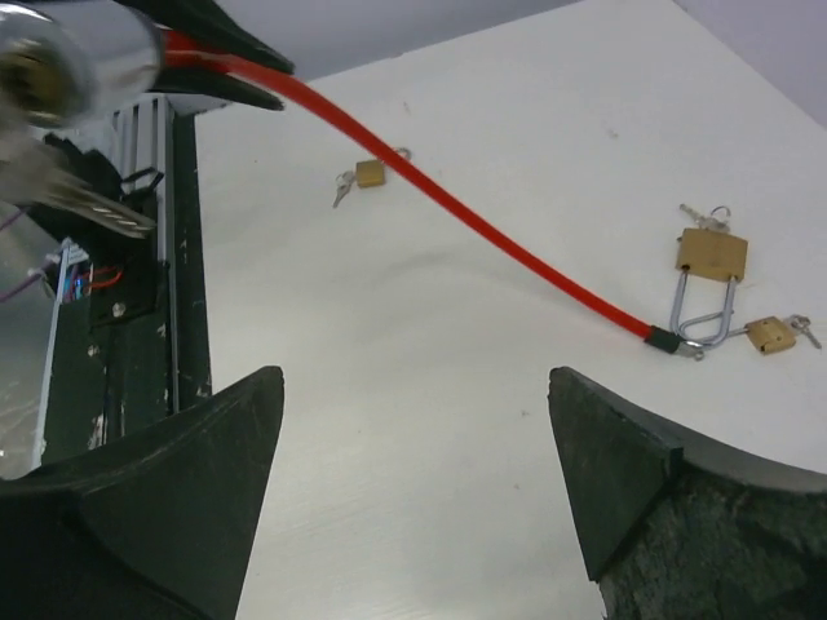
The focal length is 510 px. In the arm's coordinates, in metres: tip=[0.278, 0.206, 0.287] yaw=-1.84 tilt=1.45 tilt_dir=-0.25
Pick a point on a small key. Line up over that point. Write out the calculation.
Small key: pixel (799, 323)
Spot straight below the gripper: (468, 541)
Gap right in the picture ≈ 0.293 m
Gap up in the picture ≈ 0.166 m
Picture right, in the arm's axes = (cos(yaw), sin(yaw)) = (cos(-1.84), sin(-1.84)) = (-0.266, -0.964)
Picture up, in the arm's axes = (-sin(yaw), cos(yaw)) = (0.964, -0.266)
Move = gap right · picture right + gap up · picture up = 0.293 · (-0.266, -0.964) + 0.166 · (0.964, -0.266) = (0.082, -0.327) m
New position = tip + move = (0.278, 0.206) + (0.082, -0.327) = (0.360, -0.121) m
Distance to move = √(0.082² + (-0.327)²) = 0.337 m
Lined up before the move (within 0.02 m)? 0.337 ≥ 0.02, so no
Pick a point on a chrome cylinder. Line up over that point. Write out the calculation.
Chrome cylinder: pixel (79, 58)
Spot straight below the gripper: (468, 541)
Gap right in the picture ≈ -0.064 m
Gap up in the picture ≈ 0.043 m
Picture right, in the arm's axes = (cos(yaw), sin(yaw)) = (cos(-1.84), sin(-1.84)) = (-0.266, -0.964)
Picture up, in the arm's axes = (-sin(yaw), cos(yaw)) = (0.964, -0.266)
Move = gap right · picture right + gap up · picture up = -0.064 · (-0.266, -0.964) + 0.043 · (0.964, -0.266) = (0.058, 0.050) m
New position = tip + move = (0.278, 0.206) + (0.058, 0.050) = (0.336, 0.256) m
Distance to move = √(0.058² + 0.050²) = 0.077 m
Lined up before the move (within 0.02 m)? 0.077 ≥ 0.02, so no
